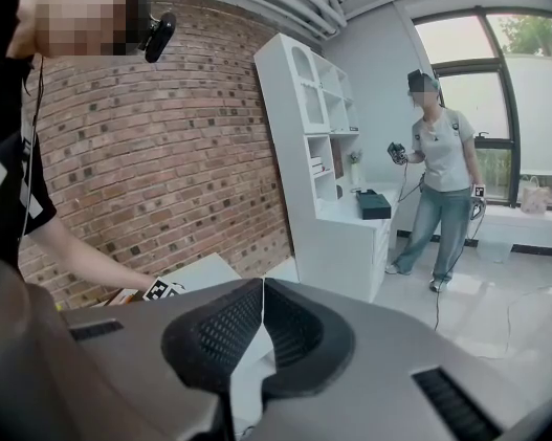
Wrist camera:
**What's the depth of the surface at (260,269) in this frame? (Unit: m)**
roughly 1.142 m

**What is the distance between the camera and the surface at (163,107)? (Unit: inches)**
roughly 21.9 in

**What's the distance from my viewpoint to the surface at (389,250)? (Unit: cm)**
roughly 150.2 cm

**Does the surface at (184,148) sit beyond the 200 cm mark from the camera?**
no

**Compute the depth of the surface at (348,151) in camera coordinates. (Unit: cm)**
roughly 154.5 cm

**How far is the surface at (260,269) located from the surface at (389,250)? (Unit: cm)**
roughly 135.7 cm

